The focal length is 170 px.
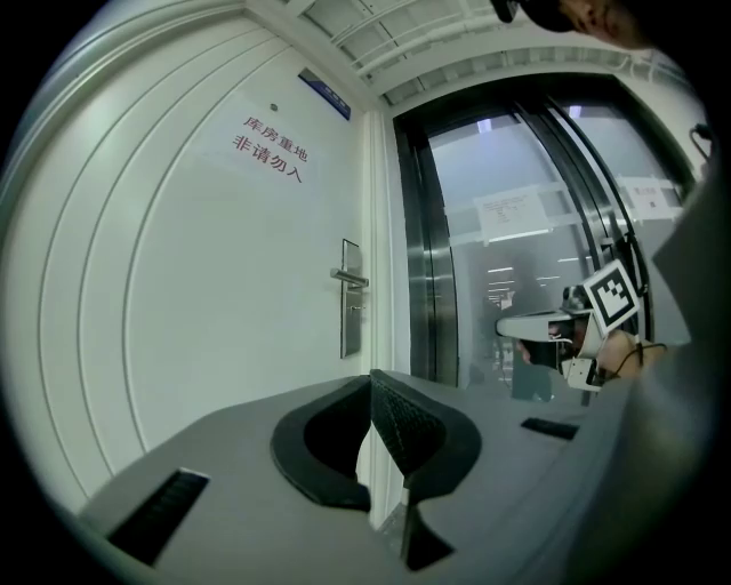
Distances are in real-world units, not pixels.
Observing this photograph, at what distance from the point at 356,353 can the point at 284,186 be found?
1.556 feet

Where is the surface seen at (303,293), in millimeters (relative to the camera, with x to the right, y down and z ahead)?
(-143, 7, 367)

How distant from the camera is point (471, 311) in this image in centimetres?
71.1

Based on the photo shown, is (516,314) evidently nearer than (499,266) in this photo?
Yes

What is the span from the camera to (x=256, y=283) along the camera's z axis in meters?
0.286

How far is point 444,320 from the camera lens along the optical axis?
76.6 centimetres

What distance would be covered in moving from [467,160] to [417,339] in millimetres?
1028

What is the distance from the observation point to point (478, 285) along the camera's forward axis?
27.82 inches

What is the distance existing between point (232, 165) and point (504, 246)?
976mm

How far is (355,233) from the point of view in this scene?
538 mm

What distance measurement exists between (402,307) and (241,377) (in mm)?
585

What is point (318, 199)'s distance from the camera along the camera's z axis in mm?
420

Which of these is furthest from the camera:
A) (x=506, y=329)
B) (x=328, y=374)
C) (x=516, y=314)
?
(x=516, y=314)

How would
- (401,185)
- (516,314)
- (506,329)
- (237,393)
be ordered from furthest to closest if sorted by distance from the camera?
(401,185), (516,314), (237,393), (506,329)

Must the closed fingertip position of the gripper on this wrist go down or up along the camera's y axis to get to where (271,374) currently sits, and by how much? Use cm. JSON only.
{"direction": "down", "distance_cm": 10.8}

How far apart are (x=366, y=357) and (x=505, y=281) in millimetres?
669

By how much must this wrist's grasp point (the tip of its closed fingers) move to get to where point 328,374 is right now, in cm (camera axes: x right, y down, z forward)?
(-10.5, 15.5, 28.5)

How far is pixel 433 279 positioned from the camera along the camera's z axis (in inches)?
32.28

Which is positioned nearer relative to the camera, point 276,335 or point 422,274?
point 276,335

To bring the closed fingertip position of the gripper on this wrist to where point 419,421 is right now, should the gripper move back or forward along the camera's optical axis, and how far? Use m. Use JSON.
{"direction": "back", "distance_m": 0.044}

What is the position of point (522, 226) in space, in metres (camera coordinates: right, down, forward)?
(0.706, -0.289, 0.602)

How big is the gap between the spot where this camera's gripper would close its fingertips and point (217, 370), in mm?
281

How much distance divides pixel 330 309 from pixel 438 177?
97.6cm

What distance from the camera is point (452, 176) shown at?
0.815 m

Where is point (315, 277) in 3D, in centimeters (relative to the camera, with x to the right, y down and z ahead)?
(-12.4, -3.1, 40.0)

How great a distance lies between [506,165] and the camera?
2.100ft
